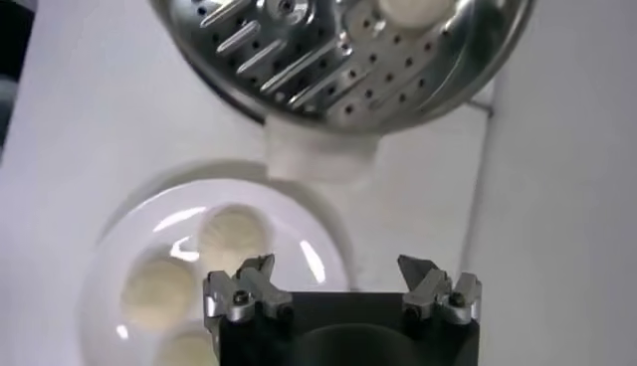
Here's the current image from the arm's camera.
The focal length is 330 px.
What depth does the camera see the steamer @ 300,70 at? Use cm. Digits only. 28
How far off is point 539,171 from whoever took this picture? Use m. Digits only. 0.49
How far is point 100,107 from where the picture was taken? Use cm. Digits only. 39
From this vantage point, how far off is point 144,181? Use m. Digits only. 0.40
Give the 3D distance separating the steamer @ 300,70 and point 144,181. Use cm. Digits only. 25
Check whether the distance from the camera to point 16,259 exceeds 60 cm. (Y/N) N
